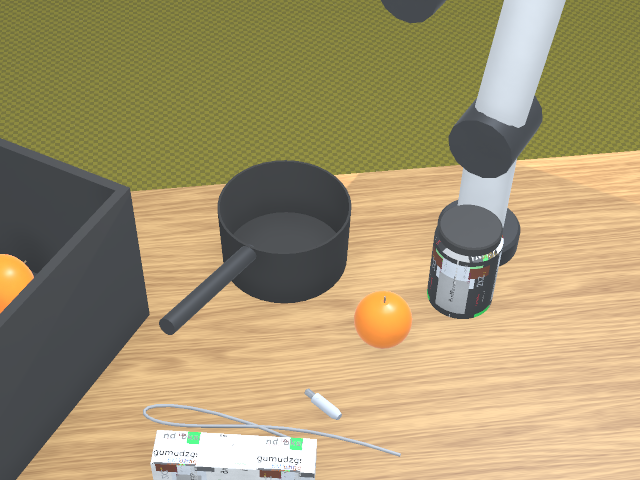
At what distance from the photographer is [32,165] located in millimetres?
1230

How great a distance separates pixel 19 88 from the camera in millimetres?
3007

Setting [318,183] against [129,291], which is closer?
[129,291]

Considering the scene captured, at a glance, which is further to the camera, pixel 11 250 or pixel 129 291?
pixel 11 250

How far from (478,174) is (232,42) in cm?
199.2

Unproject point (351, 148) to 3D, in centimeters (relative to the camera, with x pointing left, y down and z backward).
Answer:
(-8.4, -24.4, -285.1)

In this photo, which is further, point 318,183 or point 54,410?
point 318,183

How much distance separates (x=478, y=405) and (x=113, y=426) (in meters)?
0.43

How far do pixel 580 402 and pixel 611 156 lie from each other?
0.46m

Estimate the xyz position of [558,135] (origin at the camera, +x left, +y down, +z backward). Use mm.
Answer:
(-647, -284, -2900)

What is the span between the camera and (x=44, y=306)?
43.73 inches

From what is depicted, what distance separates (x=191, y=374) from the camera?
1.28 meters

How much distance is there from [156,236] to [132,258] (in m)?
0.19

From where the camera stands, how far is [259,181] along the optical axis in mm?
1423

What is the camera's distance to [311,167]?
1.41 metres

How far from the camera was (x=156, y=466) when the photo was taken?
1159 millimetres

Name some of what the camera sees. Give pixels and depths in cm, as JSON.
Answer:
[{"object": "pot", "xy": [276, 223], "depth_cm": 145.8}, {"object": "plug", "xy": [323, 404], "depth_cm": 124.2}]

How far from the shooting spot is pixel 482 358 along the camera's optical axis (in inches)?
51.48
